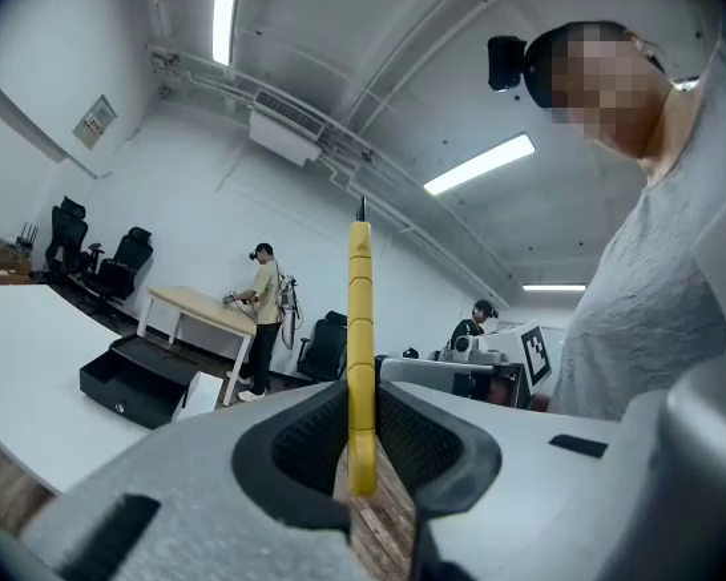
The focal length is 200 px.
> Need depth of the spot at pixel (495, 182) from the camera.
Approximately 8.1 ft
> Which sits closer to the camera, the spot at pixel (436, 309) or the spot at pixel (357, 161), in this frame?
The spot at pixel (357, 161)
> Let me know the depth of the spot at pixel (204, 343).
Approximately 7.0 ft
